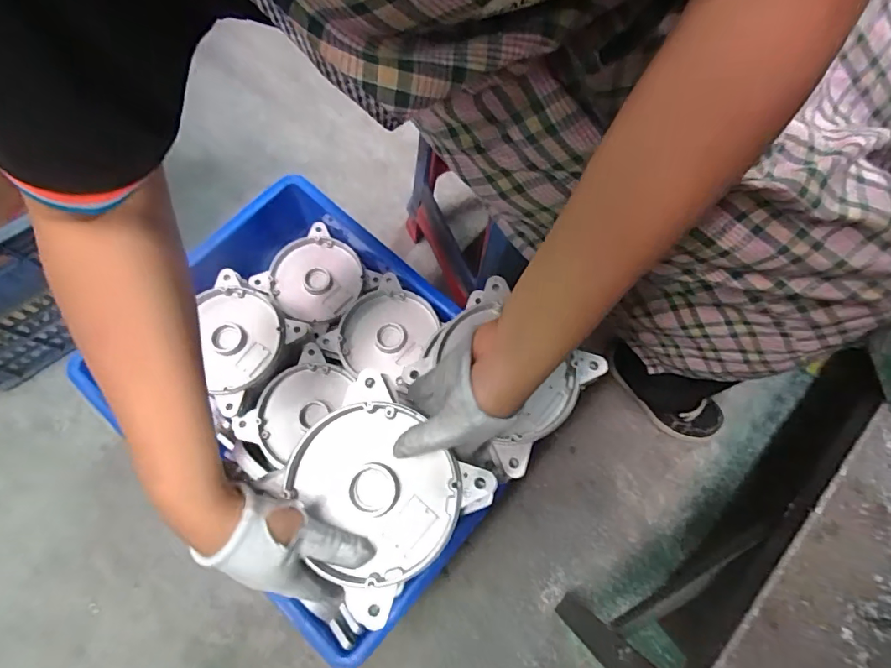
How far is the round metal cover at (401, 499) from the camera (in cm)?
39.5
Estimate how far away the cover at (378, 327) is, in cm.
68.0
